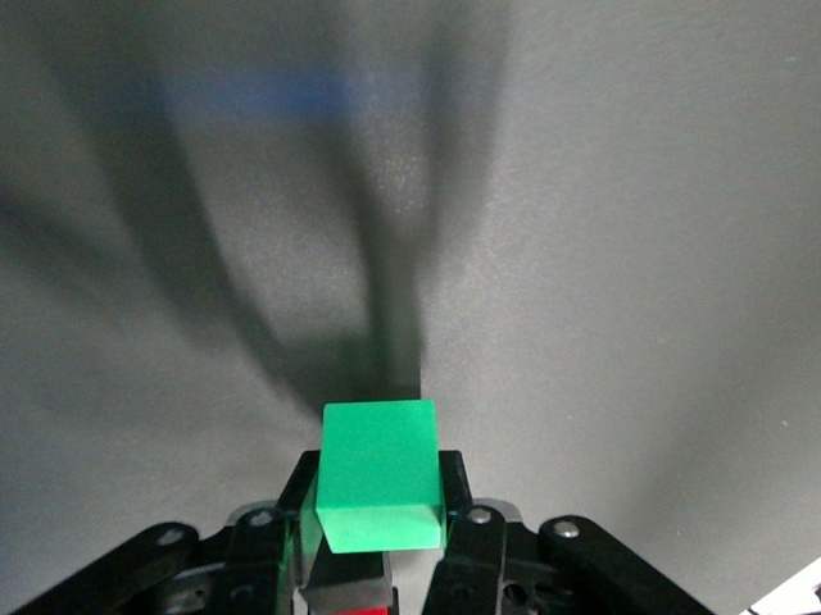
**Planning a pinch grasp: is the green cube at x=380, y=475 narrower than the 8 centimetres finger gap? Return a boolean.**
true

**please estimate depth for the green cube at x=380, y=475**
approx. 136 millimetres

